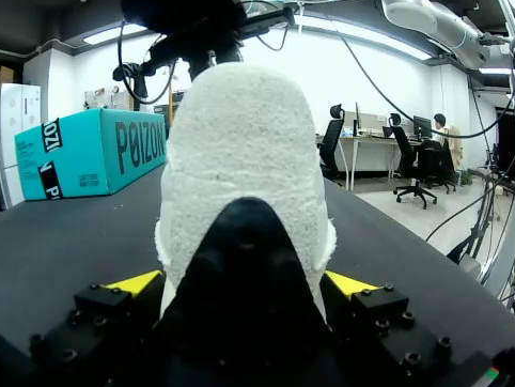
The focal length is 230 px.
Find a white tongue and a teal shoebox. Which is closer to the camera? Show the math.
White tongue: pixel (242, 133), depth ≈ 6.8 cm
Teal shoebox: pixel (92, 152), depth ≈ 33.0 cm
Compare the depths: 6.8 < 33.0
Closer: white tongue
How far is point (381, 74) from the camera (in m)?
2.84
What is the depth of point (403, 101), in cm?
296.7
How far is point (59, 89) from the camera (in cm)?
245.5
